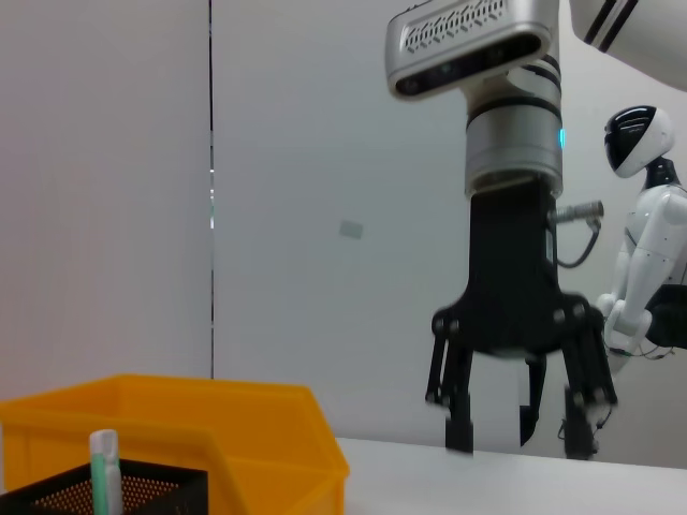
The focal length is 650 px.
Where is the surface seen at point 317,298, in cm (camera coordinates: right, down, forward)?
(-2.5, 5.1, 85.8)

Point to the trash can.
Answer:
(214, 428)

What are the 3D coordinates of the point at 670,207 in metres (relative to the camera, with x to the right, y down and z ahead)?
(0.867, -0.136, 1.716)

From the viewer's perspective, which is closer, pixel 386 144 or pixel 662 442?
pixel 386 144

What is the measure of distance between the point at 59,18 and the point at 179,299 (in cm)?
35.2

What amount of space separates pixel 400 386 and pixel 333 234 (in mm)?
213

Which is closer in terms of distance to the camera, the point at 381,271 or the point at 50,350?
the point at 50,350

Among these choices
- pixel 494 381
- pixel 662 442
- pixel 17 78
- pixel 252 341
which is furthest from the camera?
pixel 662 442

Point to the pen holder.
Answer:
(161,487)

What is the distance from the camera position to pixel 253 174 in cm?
88.2

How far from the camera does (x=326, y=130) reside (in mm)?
850

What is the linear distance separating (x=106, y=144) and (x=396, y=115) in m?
0.347

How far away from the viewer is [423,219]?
815 millimetres

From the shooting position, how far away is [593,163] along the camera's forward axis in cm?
230.6

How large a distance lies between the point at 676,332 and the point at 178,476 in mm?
1804

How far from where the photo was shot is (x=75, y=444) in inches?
17.02

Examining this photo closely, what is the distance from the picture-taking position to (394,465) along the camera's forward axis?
2.350ft

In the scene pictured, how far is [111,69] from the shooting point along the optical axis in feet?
2.349

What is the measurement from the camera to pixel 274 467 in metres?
0.515
